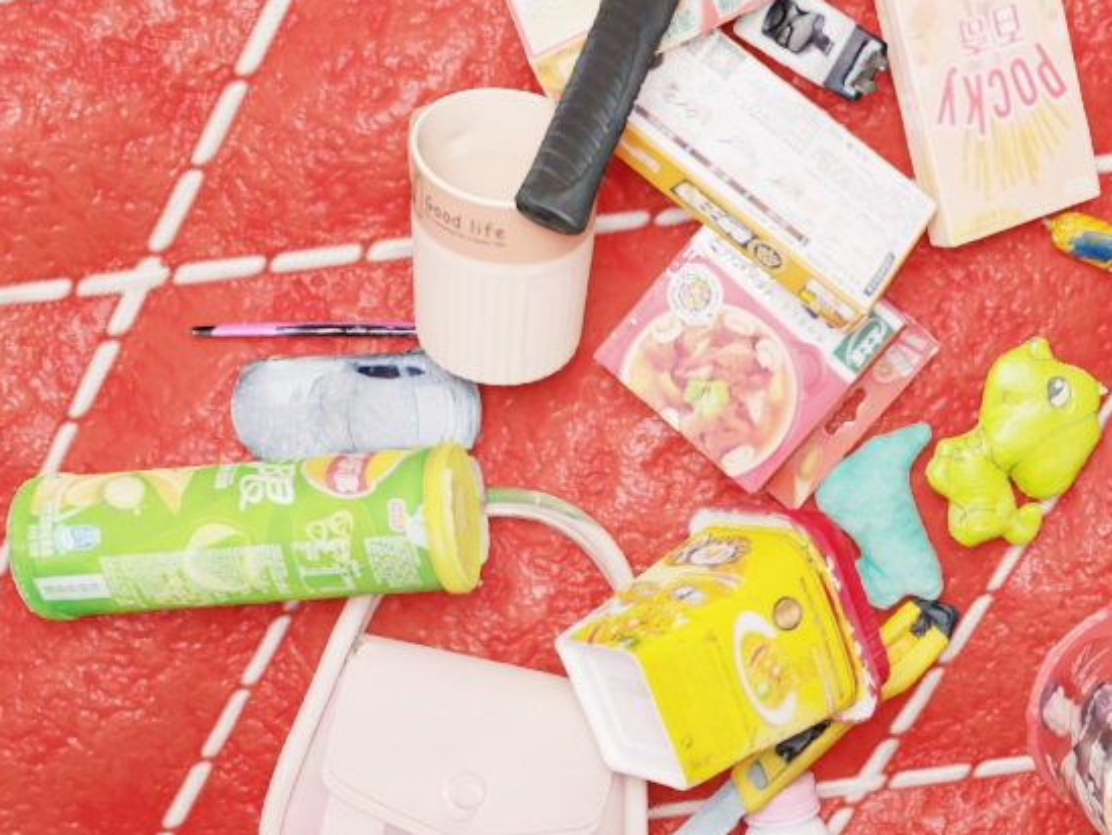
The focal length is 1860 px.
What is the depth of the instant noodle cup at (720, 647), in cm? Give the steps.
Edges: (577, 697), (859, 582)
True size across the line of sight ≈ 14.7 cm
Size in pixels = sqrt((859 - 577)^2 + (697 - 582)^2) = 305 px
Distance from the camera = focal length * true size / size in pixels = 1860 * 14.7 / 305 = 89.6 cm
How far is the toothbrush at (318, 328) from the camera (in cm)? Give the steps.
Edges: (189, 330), (415, 328)
True size across the line of sight ≈ 11.0 cm
Size in pixels = sqrt((415 - 189)^2 + (330 - 328)^2) = 226 px
Distance from the camera = focal length * true size / size in pixels = 1860 * 11.0 / 226 = 90.5 cm
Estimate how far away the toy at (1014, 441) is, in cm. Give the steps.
Edges: (1077, 367), (956, 540)
True size across the line of sight ≈ 10.6 cm
Size in pixels = sqrt((1077 - 956)^2 + (540 - 367)^2) = 211 px
Distance from the camera = focal length * true size / size in pixels = 1860 * 10.6 / 211 = 93.4 cm
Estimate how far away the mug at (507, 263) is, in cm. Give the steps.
Edges: (496, 88), (509, 386)
True size across the line of sight ≈ 13.6 cm
Size in pixels = sqrt((509 - 496)^2 + (386 - 88)^2) = 298 px
Distance from the camera = focal length * true size / size in pixels = 1860 * 13.6 / 298 = 84.9 cm
